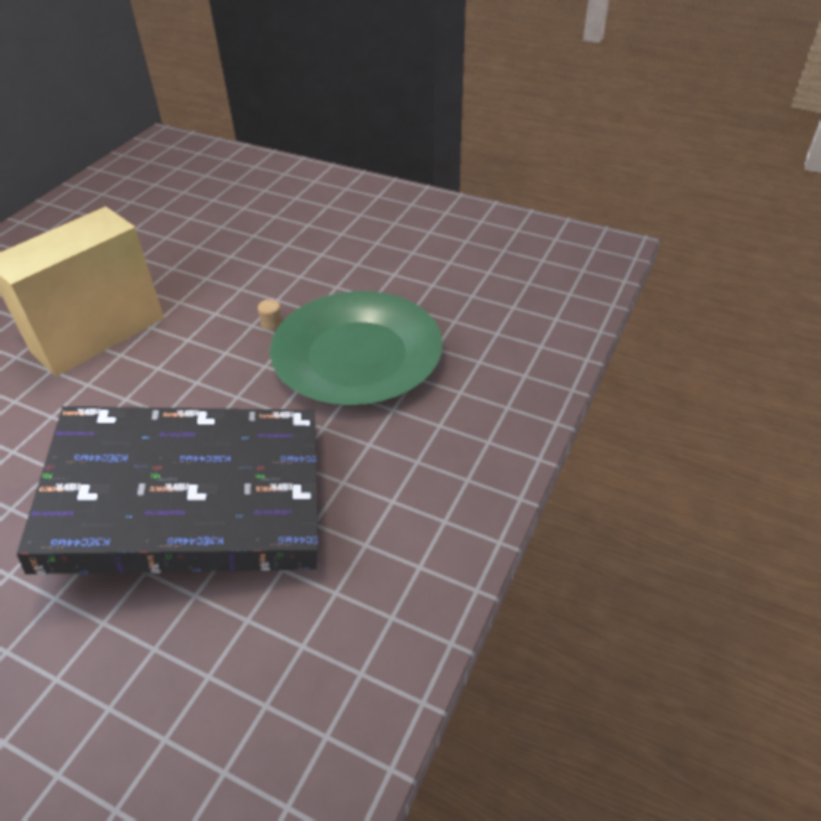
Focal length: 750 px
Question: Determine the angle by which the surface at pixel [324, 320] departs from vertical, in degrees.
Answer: 69 deg

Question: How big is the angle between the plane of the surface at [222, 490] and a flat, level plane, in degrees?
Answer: 8 deg

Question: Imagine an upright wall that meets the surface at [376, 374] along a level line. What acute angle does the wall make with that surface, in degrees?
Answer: 88 deg

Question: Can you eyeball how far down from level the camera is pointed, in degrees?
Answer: 46 deg

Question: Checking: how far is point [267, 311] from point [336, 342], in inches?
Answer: 3.5 inches

